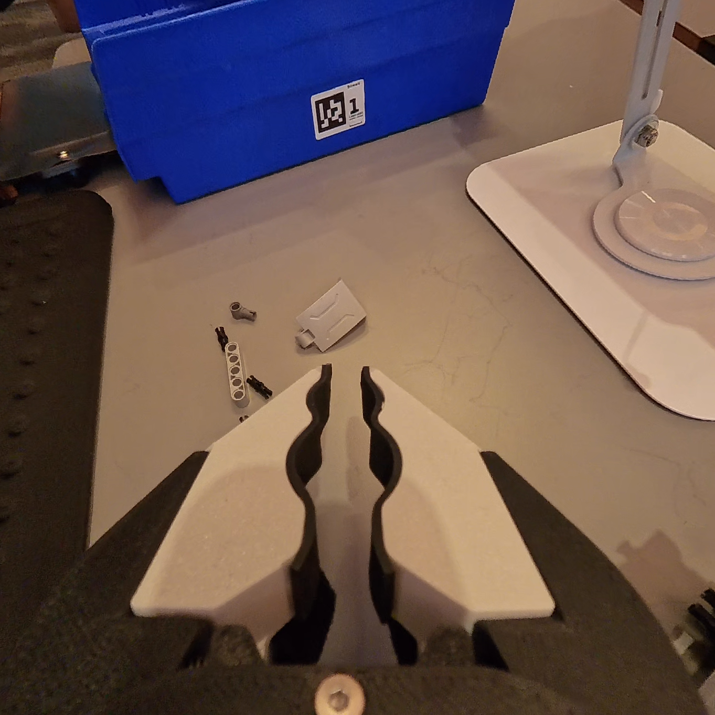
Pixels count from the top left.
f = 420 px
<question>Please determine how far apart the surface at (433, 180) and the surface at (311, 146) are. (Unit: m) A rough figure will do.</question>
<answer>about 0.10 m</answer>
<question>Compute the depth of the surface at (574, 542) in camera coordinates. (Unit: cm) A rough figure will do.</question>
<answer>about 7 cm</answer>
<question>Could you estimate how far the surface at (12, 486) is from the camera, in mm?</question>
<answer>about 178 mm</answer>
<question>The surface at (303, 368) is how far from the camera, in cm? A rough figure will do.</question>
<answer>about 23 cm</answer>
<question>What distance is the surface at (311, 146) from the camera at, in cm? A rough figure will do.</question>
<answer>about 34 cm</answer>
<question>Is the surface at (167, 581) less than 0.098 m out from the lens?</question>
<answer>yes</answer>
